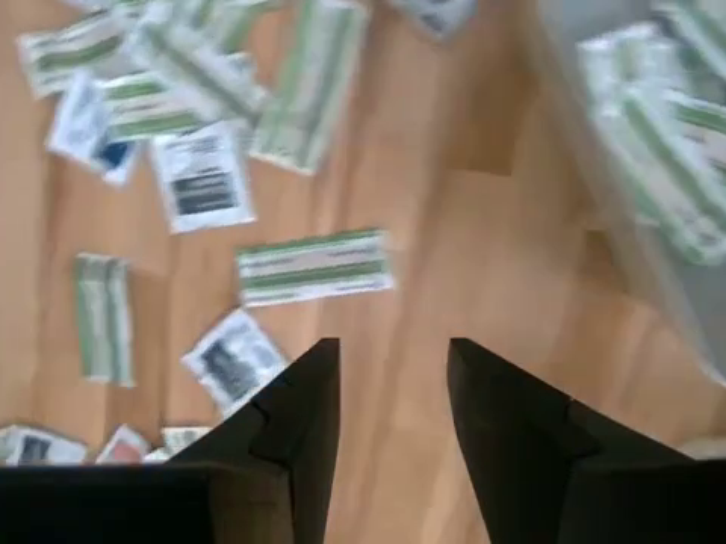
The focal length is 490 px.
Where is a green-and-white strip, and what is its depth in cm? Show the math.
Position in the image: (313, 268)
Endpoints: (238, 278), (388, 257)
Size in pixels = sqrt((388 - 238)**2 + (278 - 257)**2) = 151 px
Real size ~ 8.8 cm
Distance = focal length * real size / size in pixels = 490 * 8.8 / 151 = 28.6 cm
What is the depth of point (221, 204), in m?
0.278
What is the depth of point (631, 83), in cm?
22.1
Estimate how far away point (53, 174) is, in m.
0.291
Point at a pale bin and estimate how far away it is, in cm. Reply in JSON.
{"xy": [708, 166], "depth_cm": 22.1}
